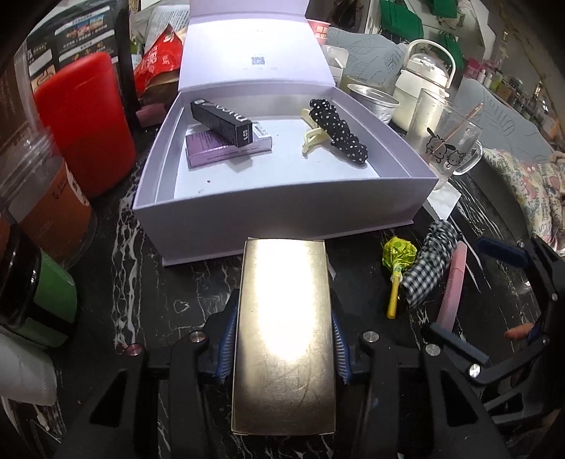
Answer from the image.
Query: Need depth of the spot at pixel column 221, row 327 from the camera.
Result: About 0.090 m
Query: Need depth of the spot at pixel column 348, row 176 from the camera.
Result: About 0.212 m
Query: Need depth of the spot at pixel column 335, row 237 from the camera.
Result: About 0.167 m
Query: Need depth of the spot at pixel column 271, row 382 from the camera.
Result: About 0.077 m
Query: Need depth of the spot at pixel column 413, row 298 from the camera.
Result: About 0.120 m
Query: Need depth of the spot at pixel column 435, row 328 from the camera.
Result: About 0.099 m
